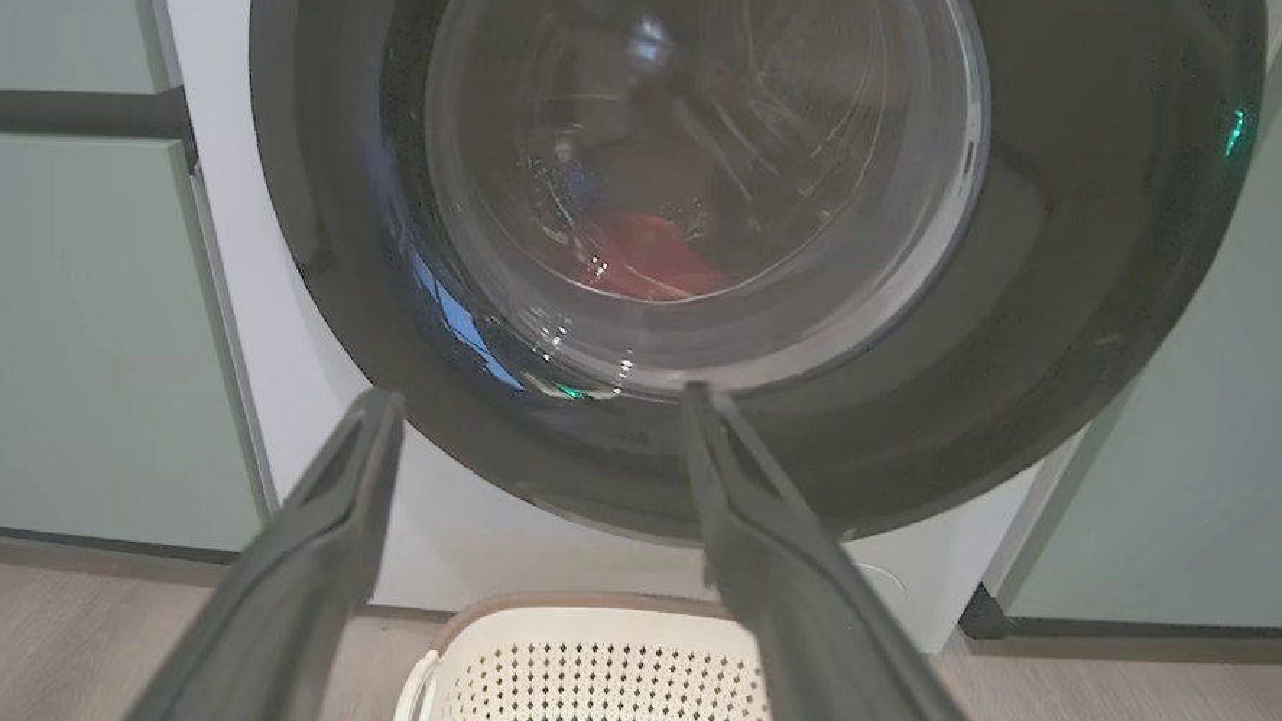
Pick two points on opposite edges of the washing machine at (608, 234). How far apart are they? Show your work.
Physical size ≈ 54.9 cm
Edge pixels: (214, 234), (1222, 234)
Size in the image = 1222 - 214 = 1008 px
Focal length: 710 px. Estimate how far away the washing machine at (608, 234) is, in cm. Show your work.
Depth = focal length * physical size / size in the image = 710 * 54.9 / 1008 = 38.7 cm
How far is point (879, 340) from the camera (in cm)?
43.9
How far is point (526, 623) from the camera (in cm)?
54.2
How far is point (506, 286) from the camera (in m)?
0.488
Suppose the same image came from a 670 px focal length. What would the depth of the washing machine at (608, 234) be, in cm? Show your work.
Depth = focal length * physical size / size in the image = 670 * 54.9 / 1008 = 36.5 cm
